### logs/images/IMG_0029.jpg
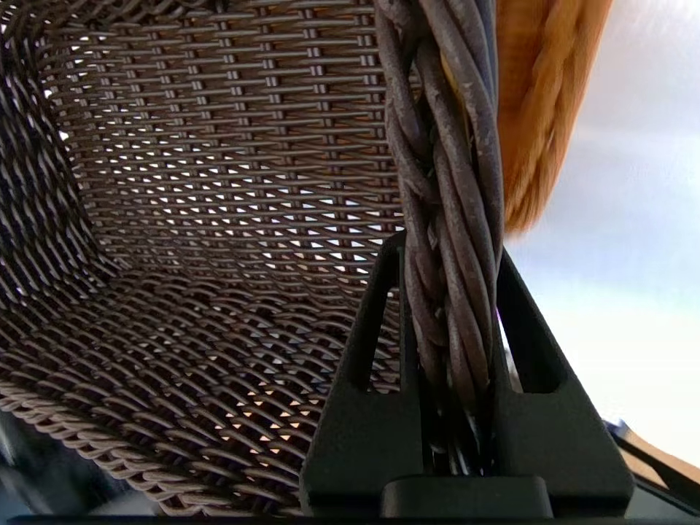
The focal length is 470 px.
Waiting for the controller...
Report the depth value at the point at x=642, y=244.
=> 0.277 m
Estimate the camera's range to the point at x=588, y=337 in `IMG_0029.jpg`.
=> 0.323 m
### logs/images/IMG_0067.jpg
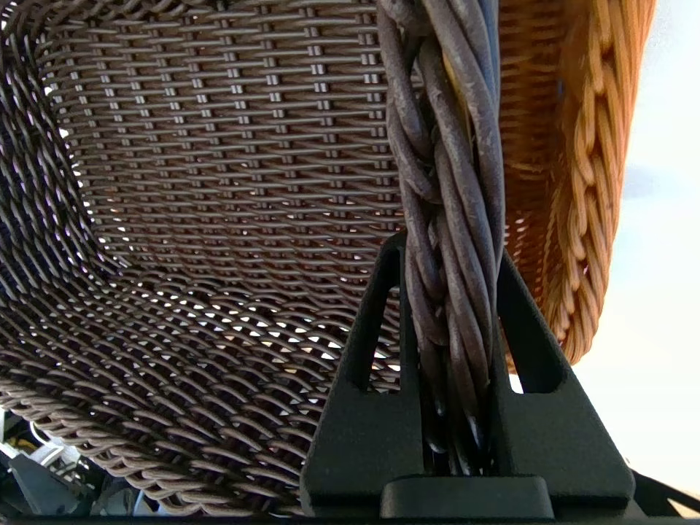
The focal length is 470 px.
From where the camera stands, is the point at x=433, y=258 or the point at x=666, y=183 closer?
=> the point at x=433, y=258
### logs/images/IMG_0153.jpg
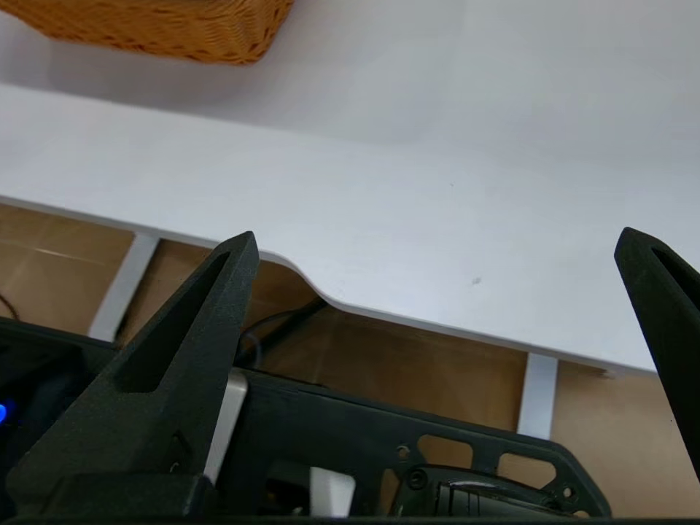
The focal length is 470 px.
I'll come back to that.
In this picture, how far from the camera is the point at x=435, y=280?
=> 0.311 m
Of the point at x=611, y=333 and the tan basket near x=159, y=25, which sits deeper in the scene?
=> the tan basket near x=159, y=25
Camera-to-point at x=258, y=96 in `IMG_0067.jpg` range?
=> 0.259 m
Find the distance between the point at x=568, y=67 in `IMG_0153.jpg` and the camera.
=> 0.379 m
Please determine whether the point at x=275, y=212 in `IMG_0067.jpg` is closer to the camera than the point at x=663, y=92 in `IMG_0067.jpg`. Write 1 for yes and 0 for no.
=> 0
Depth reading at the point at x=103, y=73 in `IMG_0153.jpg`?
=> 0.445 m
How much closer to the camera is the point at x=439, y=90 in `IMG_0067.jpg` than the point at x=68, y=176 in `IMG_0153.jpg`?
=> 0.296 m
